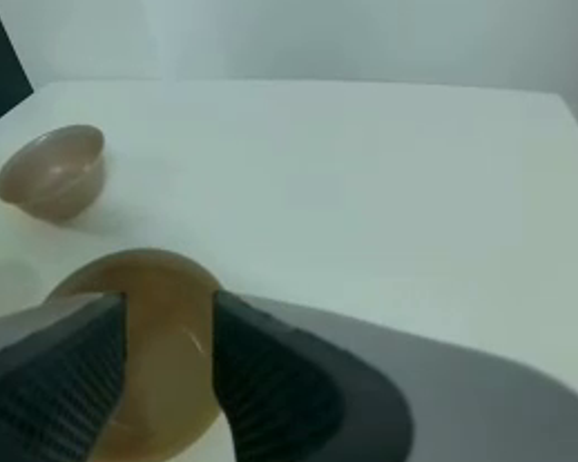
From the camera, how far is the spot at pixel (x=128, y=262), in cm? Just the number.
18.7
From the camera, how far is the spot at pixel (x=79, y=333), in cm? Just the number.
7.6
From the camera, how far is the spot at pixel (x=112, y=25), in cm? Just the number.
38.2
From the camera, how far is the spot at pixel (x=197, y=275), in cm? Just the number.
18.4
